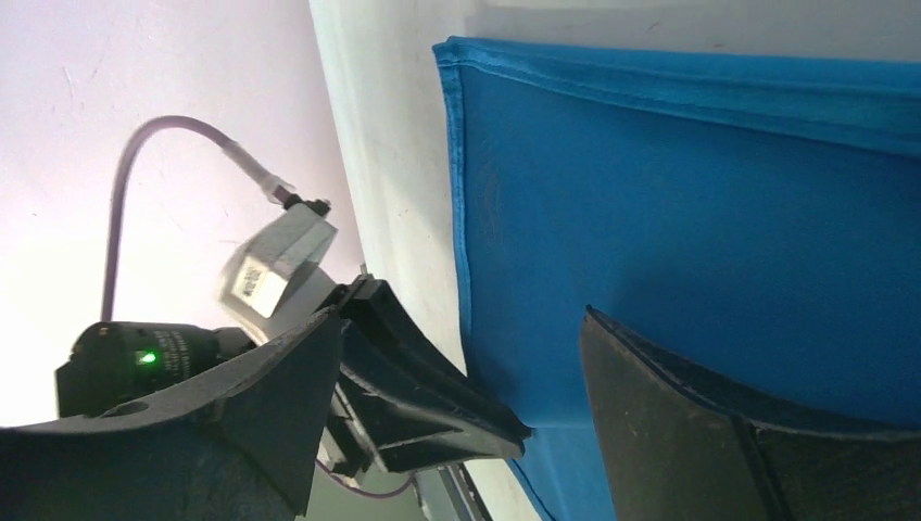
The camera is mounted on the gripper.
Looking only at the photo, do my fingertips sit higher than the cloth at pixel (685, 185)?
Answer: no
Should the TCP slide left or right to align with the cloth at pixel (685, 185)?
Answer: right
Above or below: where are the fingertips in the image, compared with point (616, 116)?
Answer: below
